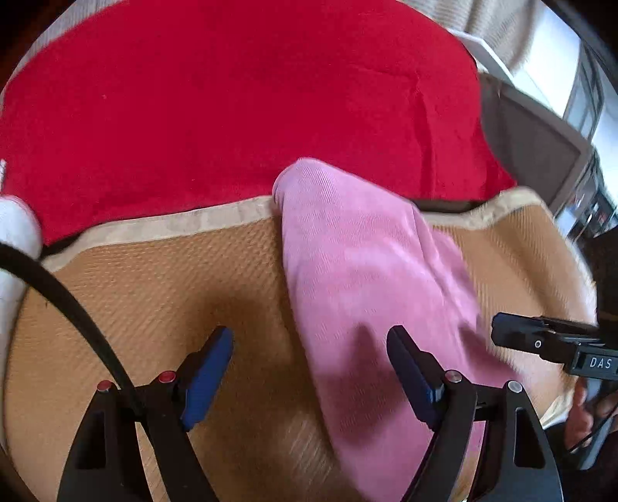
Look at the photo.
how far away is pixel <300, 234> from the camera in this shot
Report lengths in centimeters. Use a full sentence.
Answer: The distance between the lens and pixel <300, 234> is 18.5cm.
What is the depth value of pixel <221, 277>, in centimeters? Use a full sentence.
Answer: Pixel <221, 277> sits 23.9cm from the camera.
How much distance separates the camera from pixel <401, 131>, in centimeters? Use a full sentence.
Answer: In this image, the depth of pixel <401, 131> is roughly 35.2cm.
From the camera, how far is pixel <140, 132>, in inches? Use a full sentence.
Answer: Pixel <140, 132> has a depth from the camera of 9.5in.
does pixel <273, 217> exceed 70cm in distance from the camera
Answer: No.
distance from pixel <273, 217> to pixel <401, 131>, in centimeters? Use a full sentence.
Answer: The real-world distance between pixel <273, 217> and pixel <401, 131> is approximately 28.2cm.
